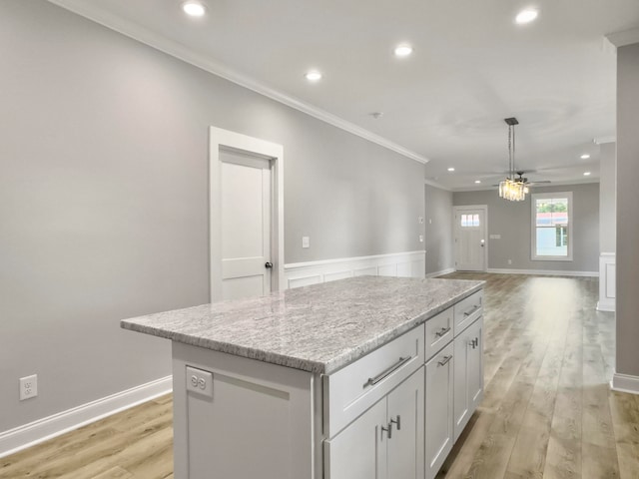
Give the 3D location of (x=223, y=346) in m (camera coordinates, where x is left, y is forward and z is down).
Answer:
(0.29, 1.19, 0.32)

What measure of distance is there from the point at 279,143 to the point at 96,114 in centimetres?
177

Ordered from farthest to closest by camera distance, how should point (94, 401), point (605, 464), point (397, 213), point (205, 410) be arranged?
1. point (397, 213)
2. point (94, 401)
3. point (605, 464)
4. point (205, 410)

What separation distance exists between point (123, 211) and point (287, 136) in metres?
1.94

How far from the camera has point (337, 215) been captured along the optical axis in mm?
4871

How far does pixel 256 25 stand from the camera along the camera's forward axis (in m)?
2.73

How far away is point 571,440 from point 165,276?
278 centimetres

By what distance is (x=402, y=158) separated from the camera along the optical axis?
6516 millimetres

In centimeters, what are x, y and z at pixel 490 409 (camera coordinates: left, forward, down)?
(-115, 269, 114)

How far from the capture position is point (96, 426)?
2.47 m

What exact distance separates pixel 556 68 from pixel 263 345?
11.7ft

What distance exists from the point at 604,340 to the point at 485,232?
7.89 m

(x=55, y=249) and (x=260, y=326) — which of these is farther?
(x=55, y=249)

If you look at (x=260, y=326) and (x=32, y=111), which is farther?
(x=32, y=111)

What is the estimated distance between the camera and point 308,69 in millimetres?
3434

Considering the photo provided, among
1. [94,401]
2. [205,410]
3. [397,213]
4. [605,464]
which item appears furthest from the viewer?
[397,213]

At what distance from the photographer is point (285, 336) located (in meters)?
1.26

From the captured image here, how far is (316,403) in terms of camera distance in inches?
41.8

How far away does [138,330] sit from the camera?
1.43 m

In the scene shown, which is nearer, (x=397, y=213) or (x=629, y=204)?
(x=629, y=204)

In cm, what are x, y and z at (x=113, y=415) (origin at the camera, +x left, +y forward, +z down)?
(135, 262, 115)

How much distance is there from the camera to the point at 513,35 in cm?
283

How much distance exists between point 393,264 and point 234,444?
16.8 ft
